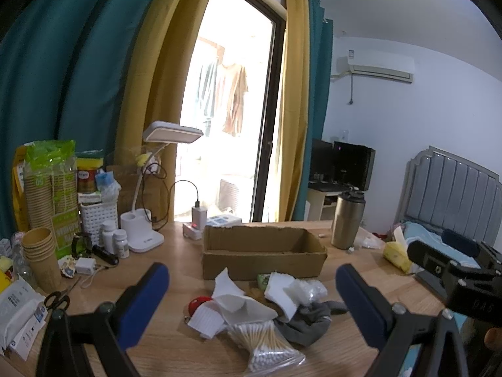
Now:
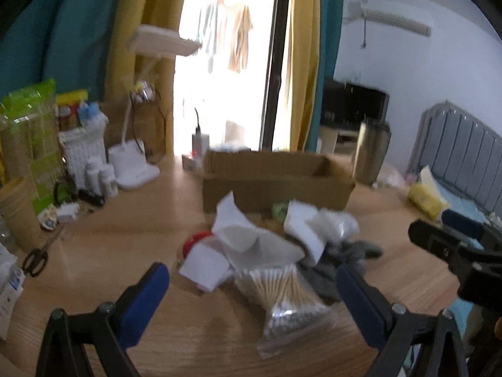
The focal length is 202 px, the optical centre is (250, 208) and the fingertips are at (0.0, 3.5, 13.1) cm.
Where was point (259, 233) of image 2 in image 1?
[246, 299]
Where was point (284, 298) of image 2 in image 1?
[263, 343]
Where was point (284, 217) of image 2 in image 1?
[265, 286]
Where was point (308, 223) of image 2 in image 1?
[285, 290]
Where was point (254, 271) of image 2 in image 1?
[241, 326]
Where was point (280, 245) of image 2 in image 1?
[261, 308]
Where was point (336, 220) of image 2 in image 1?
[307, 288]
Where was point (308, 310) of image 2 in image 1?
[281, 352]
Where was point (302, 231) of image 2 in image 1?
[279, 297]
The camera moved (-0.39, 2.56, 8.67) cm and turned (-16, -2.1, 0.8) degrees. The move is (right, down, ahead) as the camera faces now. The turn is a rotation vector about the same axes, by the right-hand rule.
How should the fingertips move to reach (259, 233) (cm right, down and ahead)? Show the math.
In image 1: (246, 299)
Lens distortion: small
With the camera's turn undone = (246, 299) rotated by (16, 2.1, -0.8) degrees = (254, 237)
Shift in x = 254 − 259 = -5 px, too small to triangulate
Estimated depth ≈ 20.0 cm
Right of the camera = (x − centre x) × depth ÷ focal length = (259 − 250) × 20.0 ÷ 202 = 0.9 cm
Down from the camera = (y − centre y) × depth ÷ focal length = (233 − 208) × 20.0 ÷ 202 = 2.5 cm
Offset = (right, down, depth) − fingertips = (0.9, 2.5, 20.0) − (0.0, 3.5, 13.1) = (0.9, -1.0, 6.9) cm
Between the fingers? no
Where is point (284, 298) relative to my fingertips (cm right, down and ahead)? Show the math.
In image 1: (263, 343)
Lens distortion: too large to triangulate
Estimated depth ≈ 17.0 cm
Right of the camera ≈ 3.1 cm
Down from the camera ≈ 8.2 cm
Offset = (right, down, depth) − fingertips = (3.1, 8.2, 17.0) − (0.0, 3.5, 13.1) = (3.1, 4.7, 3.9) cm
Between the fingers? no
